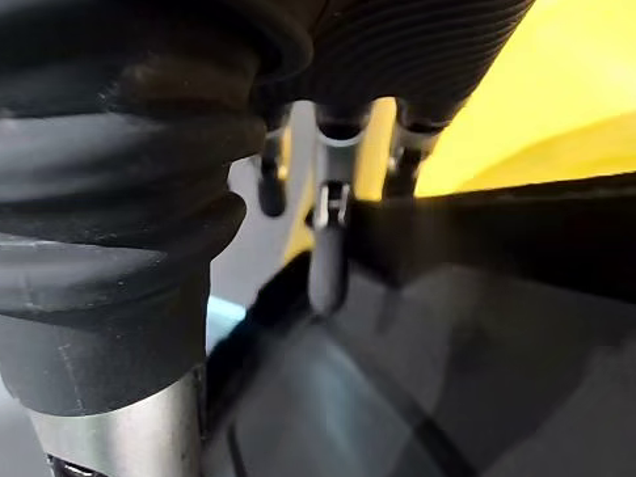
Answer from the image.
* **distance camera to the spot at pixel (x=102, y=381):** 6.9cm
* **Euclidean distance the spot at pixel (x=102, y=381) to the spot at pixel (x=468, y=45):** 9.3cm
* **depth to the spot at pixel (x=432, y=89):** 9.4cm
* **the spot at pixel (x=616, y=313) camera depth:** 9.8cm
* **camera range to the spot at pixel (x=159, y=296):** 6.7cm
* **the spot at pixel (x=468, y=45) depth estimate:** 8.0cm
